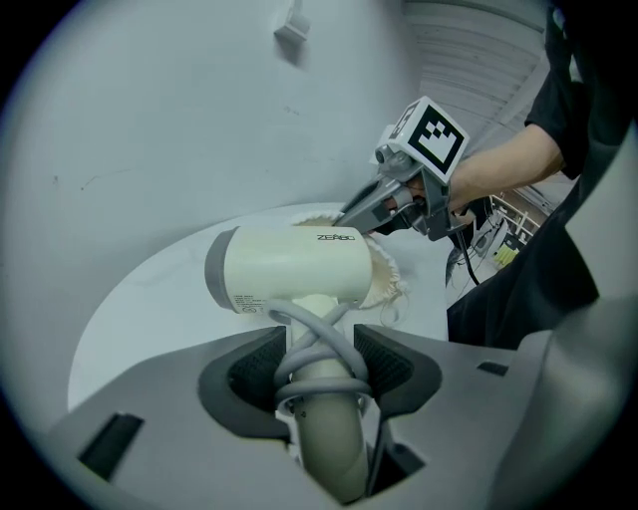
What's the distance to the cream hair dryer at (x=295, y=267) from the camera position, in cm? 9.6 cm
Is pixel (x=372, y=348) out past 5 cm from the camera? yes
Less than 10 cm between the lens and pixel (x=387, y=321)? no
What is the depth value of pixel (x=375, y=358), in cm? 6.9 cm
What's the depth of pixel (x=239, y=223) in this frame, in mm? 362 mm
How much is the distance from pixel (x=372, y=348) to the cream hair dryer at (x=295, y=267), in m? 0.066 m
